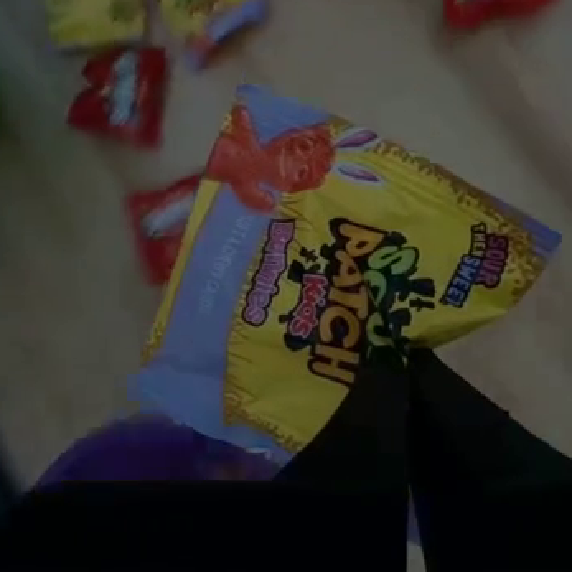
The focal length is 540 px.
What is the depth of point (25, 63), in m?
0.423
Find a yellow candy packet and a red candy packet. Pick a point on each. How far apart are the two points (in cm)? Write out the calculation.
Yellow candy packet: at (96, 5), depth ≈ 40.2 cm
Red candy packet: at (117, 109), depth ≈ 39.2 cm
Difference across the image ≈ 8.4 cm
Depth difference = 40.2 − 39.2 = 1.0 cm
Total distance = √(difference across the image² + depth difference²) = √(8.4² + 1.0²) = 8.5 cm
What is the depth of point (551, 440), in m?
0.363
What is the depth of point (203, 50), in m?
0.399
